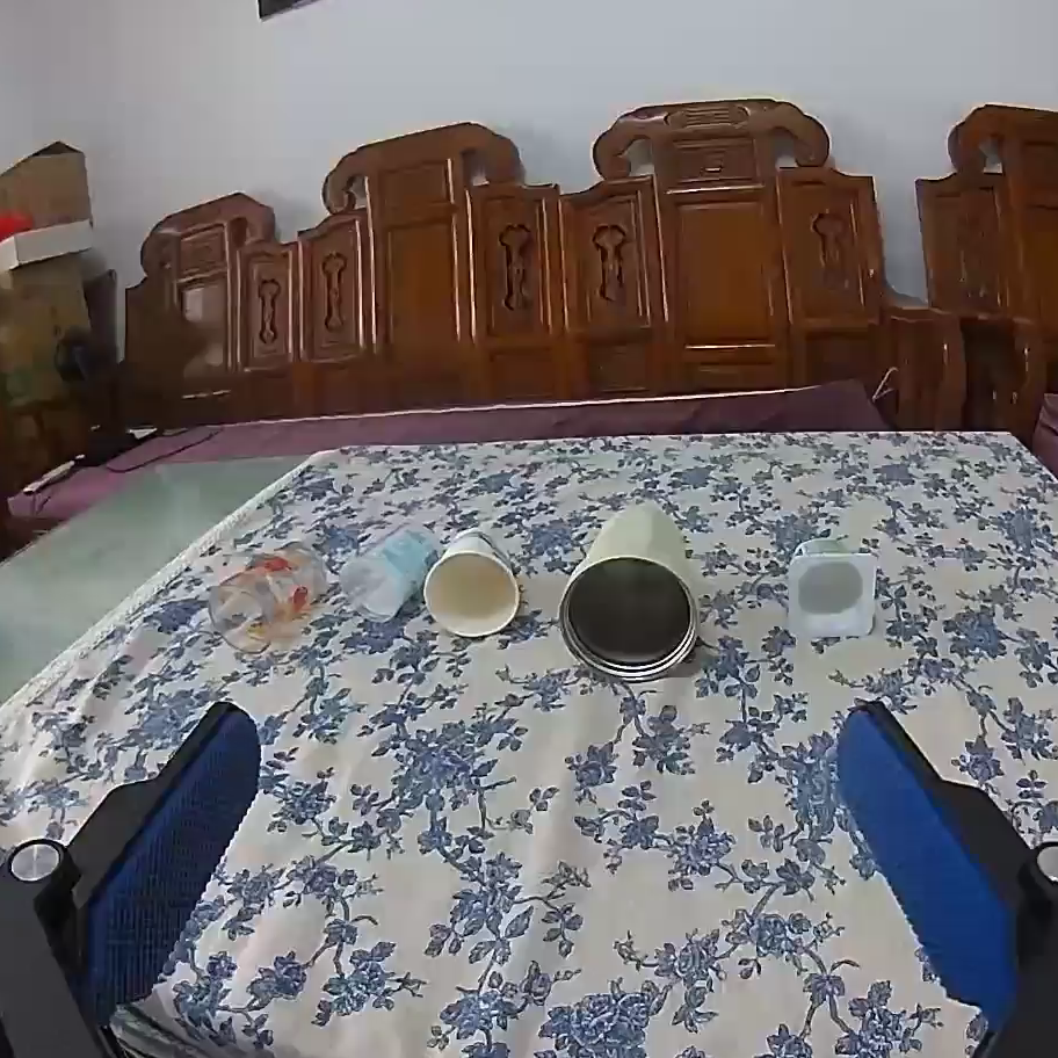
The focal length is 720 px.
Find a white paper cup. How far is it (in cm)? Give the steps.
Location: (471, 592)
Edges: (443, 551), (500, 629)
Size in pixels = sqrt((500 - 443)**2 + (629 - 551)**2) = 97 px
Real size ~ 7.7 cm
Depth = focal length * real size / size in pixels = 720 * 7.7 / 97 = 57.2 cm
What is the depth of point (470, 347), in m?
1.643
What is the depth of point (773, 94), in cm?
135.1
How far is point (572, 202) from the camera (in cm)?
152.2
